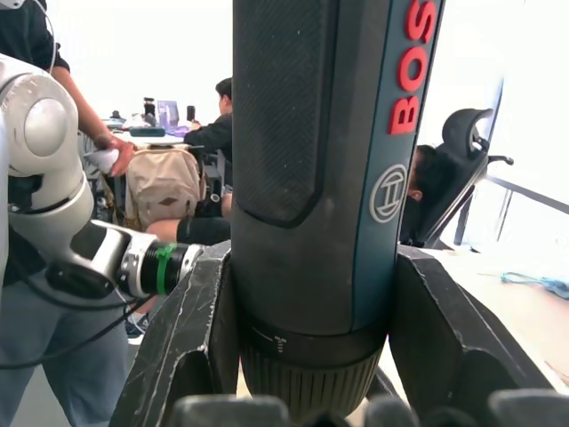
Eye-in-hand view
closest between the surface at column 199, row 302 and the surface at column 550, row 370	The surface at column 199, row 302
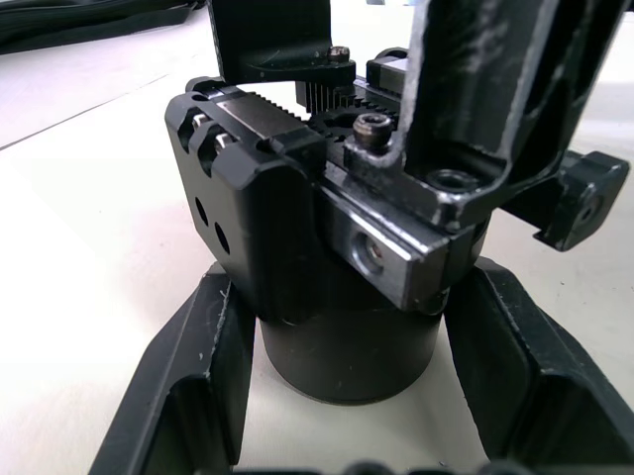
closest between the surface at column 319, row 301 and the surface at column 90, row 88	The surface at column 319, row 301
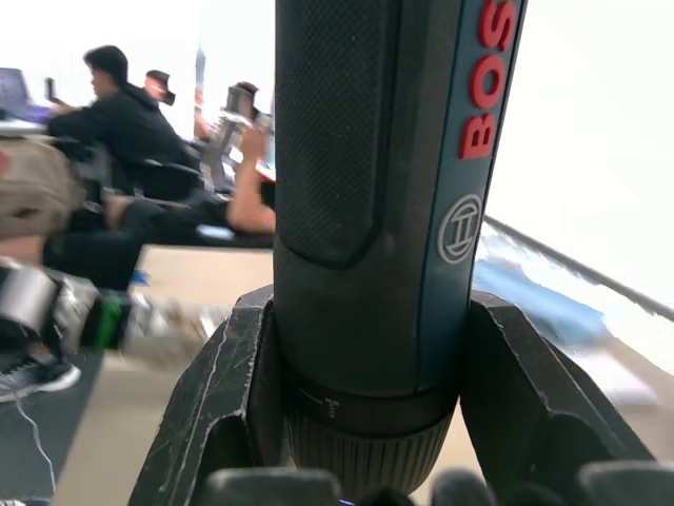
closest between the surface at column 157, row 333 and the surface at column 444, row 424	The surface at column 444, row 424
